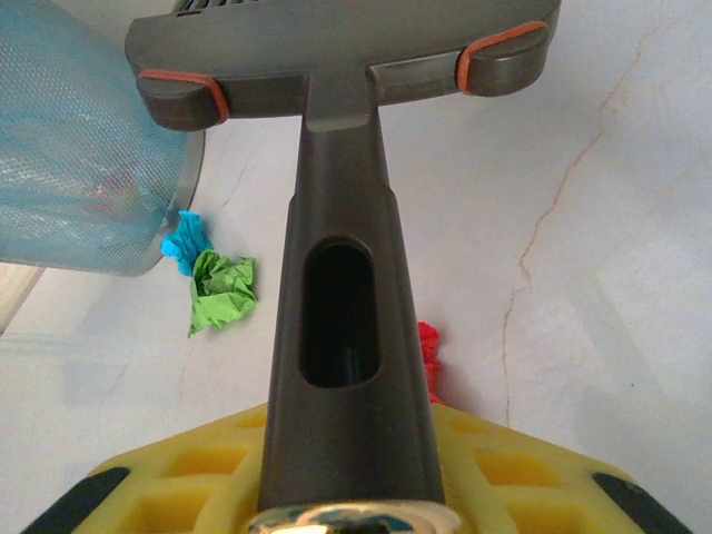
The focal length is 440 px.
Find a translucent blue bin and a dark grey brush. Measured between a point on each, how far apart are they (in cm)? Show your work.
Translucent blue bin: pixel (78, 167), depth ≈ 32.6 cm
Dark grey brush: pixel (339, 67), depth ≈ 11.7 cm
Gap across the image ≈ 20.5 cm
Depth gap = 32.6 − 11.7 = 20.9 cm
Distance = √(gap across the image² + depth gap²) = √(20.5² + 20.9²) = 29.3 cm
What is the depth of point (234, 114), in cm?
13.1
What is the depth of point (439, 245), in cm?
22.2
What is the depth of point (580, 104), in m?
0.19
